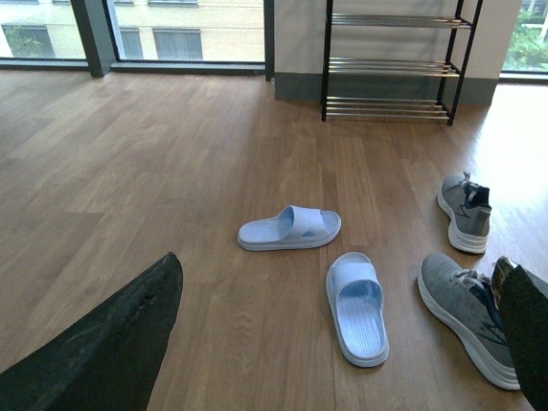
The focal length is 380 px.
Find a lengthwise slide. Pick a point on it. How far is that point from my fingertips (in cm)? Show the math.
Where the fingertips would meet: at (332, 266), depth ≈ 10.2 cm
Lengthwise slide: at (356, 308), depth ≈ 66.7 cm
Forward = object depth − fingertip depth = 66.7 − 10.2 = 56.5 cm
Right of the fingertips ≈ 9.2 cm
Down from the fingertips ≈ 19.3 cm
Total distance = √(forward² + right² + down²) = √(56.5² + 9.2² + 19.3²) = 60.4 cm
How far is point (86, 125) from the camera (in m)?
1.37
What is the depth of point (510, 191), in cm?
103.9
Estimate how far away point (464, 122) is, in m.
1.43
